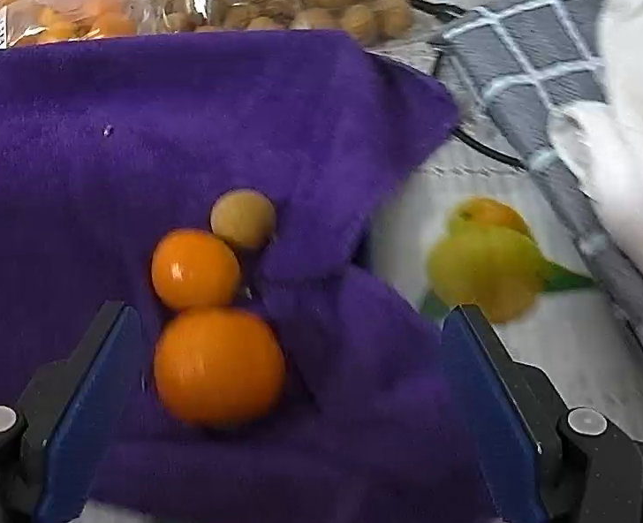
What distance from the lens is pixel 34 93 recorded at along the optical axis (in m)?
0.26

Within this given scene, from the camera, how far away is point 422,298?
21.6 centimetres

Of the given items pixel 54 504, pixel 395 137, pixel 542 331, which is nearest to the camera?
pixel 54 504

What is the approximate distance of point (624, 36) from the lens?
0.23 meters

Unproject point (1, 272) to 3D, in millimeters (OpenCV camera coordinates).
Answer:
(-142, 10, 214)

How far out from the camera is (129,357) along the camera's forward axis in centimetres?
10.4

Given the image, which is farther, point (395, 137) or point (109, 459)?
point (395, 137)

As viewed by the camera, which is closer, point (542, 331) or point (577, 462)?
point (577, 462)

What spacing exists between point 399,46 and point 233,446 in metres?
0.24

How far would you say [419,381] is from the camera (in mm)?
158

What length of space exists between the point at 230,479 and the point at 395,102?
0.609 feet

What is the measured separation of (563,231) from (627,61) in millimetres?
89

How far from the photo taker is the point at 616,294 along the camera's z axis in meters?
0.19

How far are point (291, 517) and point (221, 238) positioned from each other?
10.8 cm

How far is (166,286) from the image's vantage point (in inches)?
7.59

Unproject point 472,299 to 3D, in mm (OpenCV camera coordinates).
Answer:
(61, 17, 215)

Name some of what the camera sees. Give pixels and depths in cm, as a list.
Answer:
- grey checked cloth (537, 66): 23.5 cm
- longan (243, 218): 20.8 cm
- purple cloth (104, 137): 25.8 cm

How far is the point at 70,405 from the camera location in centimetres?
7.9
